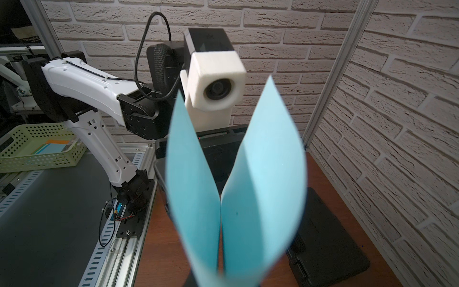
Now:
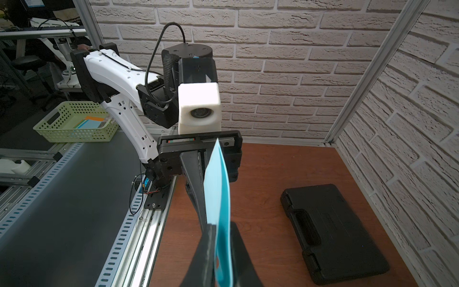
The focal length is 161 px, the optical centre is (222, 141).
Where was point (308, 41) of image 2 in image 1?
[274, 55]
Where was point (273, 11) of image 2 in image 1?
[240, 28]
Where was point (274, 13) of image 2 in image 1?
[241, 30]
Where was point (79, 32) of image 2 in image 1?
[38, 50]
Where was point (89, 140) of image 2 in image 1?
[50, 167]
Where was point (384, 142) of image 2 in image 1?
[350, 143]
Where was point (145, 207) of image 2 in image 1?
[118, 236]
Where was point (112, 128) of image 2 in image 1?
[79, 151]
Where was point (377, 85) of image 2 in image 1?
[337, 92]
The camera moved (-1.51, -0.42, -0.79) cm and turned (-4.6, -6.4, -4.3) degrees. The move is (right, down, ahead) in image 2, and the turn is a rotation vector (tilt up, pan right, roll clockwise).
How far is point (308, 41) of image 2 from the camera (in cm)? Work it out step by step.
Same point in image 1: (274, 55)
Lens distortion: small, but non-square pixels can throw off triangulation
Depth by eye ≈ 57.0 cm
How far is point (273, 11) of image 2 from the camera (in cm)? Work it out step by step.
Same point in image 1: (240, 28)
Lens distortion: small, but non-square pixels can throw off triangulation
Depth by eye ≈ 52.0 cm
